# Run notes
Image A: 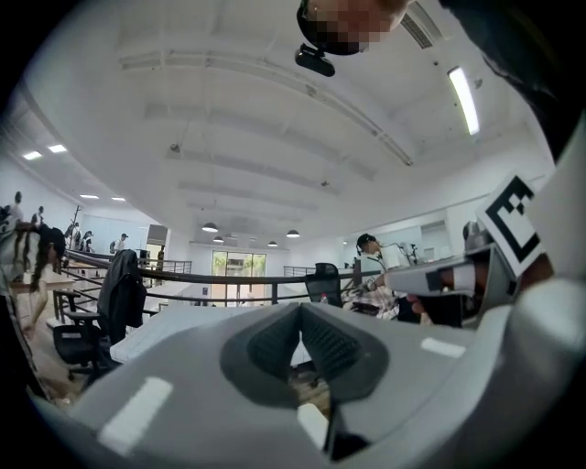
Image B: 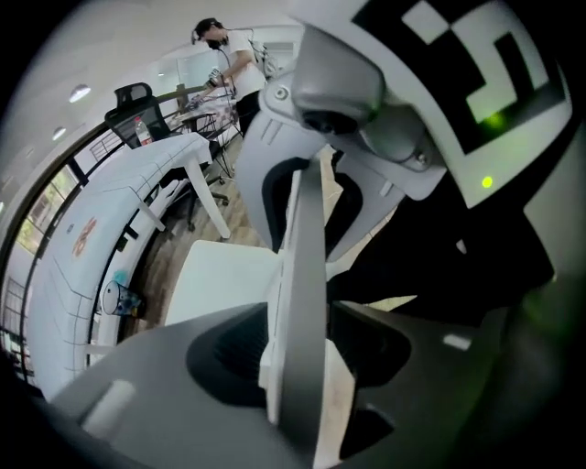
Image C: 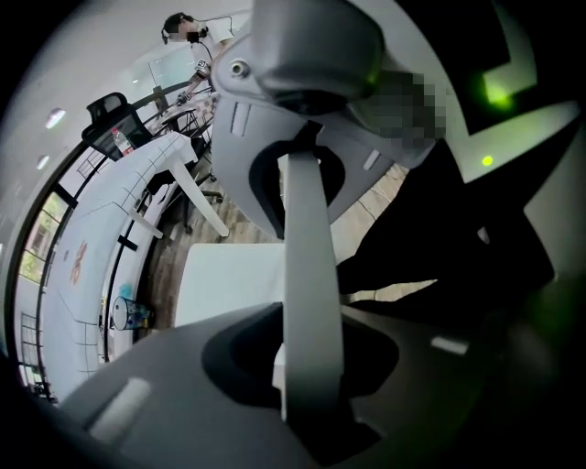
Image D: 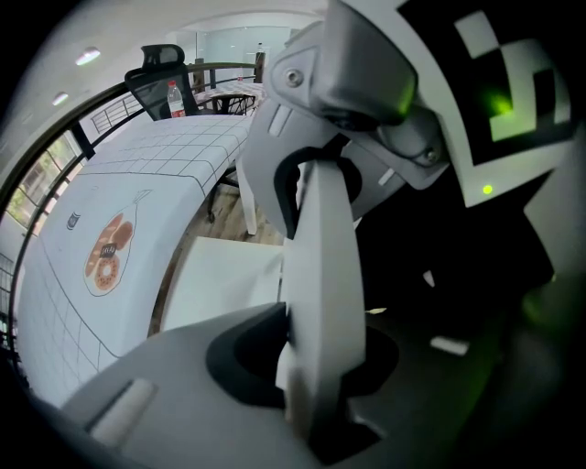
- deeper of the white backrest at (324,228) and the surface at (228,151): The surface at (228,151).
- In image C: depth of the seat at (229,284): 0.41 metres.
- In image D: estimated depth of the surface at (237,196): 1.12 metres.
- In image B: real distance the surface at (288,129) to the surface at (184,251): 1.22 metres.
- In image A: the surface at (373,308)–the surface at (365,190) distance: 3.33 metres.
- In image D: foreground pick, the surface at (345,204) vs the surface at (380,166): The surface at (380,166).
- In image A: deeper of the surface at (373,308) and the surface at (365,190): The surface at (365,190).
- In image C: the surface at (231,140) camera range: 0.06 metres.
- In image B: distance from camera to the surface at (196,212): 1.11 metres.
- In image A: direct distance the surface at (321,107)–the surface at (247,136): 1.46 metres.
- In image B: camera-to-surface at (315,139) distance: 0.07 metres.
